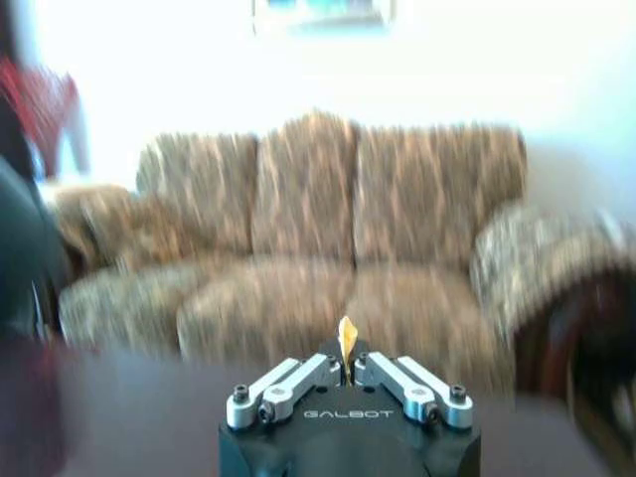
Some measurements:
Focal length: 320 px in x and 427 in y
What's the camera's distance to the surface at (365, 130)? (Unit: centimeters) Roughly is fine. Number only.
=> 161
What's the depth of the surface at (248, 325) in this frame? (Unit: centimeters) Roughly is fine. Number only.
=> 105
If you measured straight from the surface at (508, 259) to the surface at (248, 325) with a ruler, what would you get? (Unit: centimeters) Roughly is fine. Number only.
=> 88
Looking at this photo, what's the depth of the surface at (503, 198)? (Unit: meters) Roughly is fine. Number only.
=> 1.43
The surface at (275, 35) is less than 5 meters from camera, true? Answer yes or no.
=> Yes
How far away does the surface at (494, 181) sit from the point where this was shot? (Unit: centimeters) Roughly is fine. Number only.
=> 142
